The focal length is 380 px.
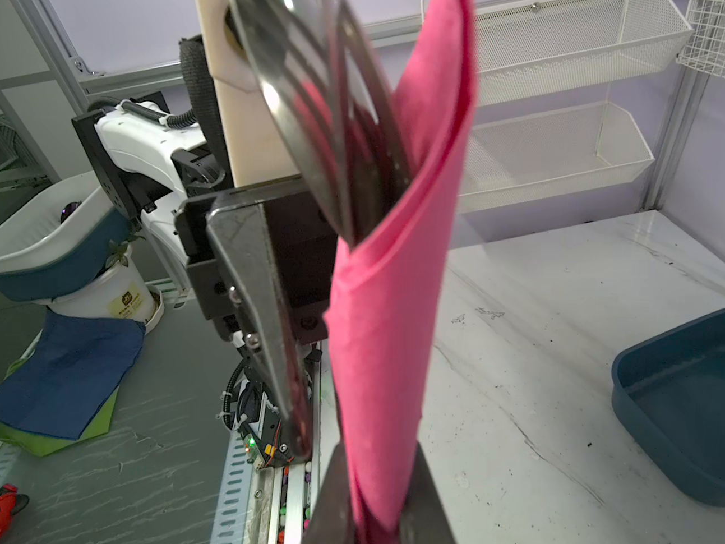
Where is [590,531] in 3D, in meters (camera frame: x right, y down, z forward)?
(0.240, 0.254, 0.410)

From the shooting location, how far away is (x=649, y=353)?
19.13 inches

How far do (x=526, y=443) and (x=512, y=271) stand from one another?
12.14 inches

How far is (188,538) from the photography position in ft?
1.557

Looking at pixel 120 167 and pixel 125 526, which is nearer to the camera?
pixel 120 167

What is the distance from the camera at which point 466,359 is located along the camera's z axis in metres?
0.586

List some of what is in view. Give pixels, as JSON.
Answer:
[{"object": "paper napkin", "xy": [383, 326]}]

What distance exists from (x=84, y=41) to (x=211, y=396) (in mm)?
539

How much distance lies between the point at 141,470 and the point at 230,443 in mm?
122

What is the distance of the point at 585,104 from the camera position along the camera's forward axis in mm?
639

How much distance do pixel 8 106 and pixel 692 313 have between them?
134.4 centimetres

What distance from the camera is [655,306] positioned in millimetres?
592

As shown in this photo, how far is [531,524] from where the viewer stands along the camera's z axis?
0.424 meters

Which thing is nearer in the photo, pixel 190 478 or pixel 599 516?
pixel 599 516

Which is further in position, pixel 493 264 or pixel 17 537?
pixel 493 264

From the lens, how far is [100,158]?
1.340ft

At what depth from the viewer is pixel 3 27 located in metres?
0.713

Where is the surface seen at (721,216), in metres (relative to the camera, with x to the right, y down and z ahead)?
(0.644, -0.094, 0.654)
